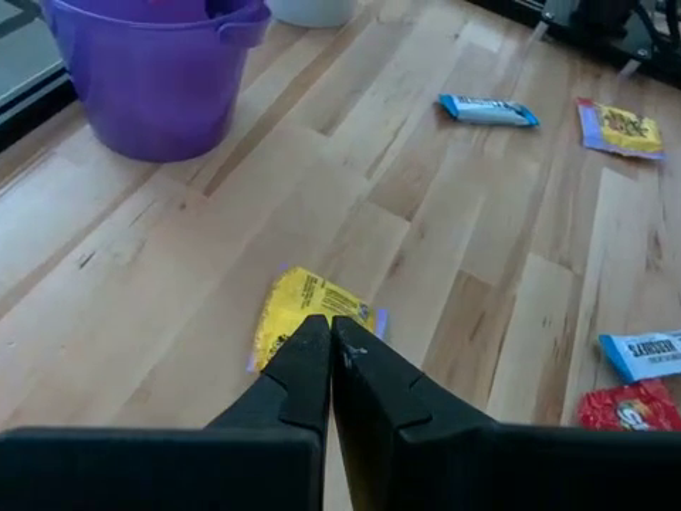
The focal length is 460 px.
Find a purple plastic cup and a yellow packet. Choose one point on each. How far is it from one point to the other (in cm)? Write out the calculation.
Purple plastic cup: at (153, 68), depth ≈ 26.0 cm
Yellow packet: at (620, 132), depth ≈ 44.4 cm
Gap in the image plane ≈ 40.0 cm
Depth gap = 44.4 − 26.0 = 18.4 cm
Total distance = √(gap in the image plane² + depth gap²) = √(40.0² + 18.4²) = 44.0 cm
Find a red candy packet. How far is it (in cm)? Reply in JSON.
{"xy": [633, 406], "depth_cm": 27.9}
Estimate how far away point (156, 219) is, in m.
0.310
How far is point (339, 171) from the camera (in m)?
0.362
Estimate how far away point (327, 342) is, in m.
0.086
